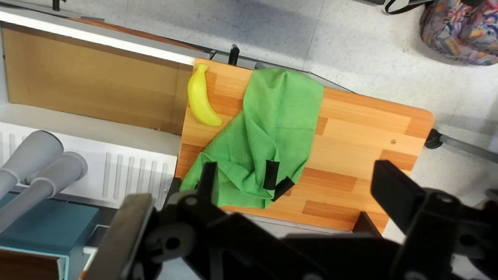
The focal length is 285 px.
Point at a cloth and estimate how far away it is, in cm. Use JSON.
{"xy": [284, 105], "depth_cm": 41.7}
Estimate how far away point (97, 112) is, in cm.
53.8
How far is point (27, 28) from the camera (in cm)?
47.7
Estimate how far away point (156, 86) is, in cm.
52.2
